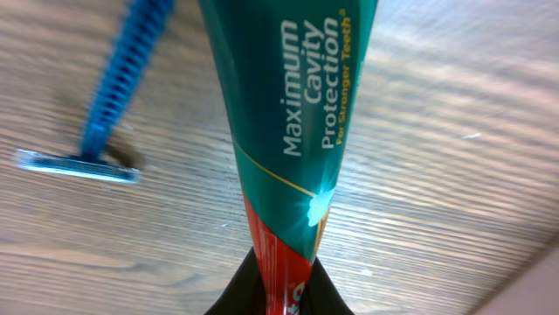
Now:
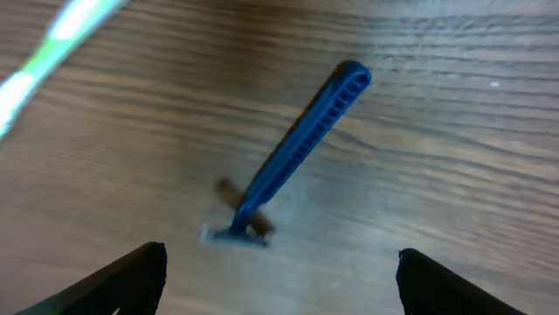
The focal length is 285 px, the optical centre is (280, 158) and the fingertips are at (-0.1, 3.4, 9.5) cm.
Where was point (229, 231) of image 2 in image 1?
[71, 156]
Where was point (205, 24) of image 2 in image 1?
out of view
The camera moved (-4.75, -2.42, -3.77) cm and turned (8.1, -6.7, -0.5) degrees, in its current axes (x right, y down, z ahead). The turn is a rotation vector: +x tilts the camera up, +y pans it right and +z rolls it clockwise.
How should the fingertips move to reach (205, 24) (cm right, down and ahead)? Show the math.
Match in image 1: out of view, so can't triangulate
Depth ≈ 12.1 cm
Right of the camera = (x − centre x) × depth / focal length = (205 − 280) × 12.1 / 285 = -3.2 cm
Down from the camera = (y − centre y) × depth / focal length = (24 − 158) × 12.1 / 285 = -5.7 cm
From the fingertips = (right, down, depth) − fingertips = (-3.2, -5.7, 12.1) − (-0.1, 3.4, 9.5) = (-3.1, -9.1, 2.6) cm
Between the fingers? no
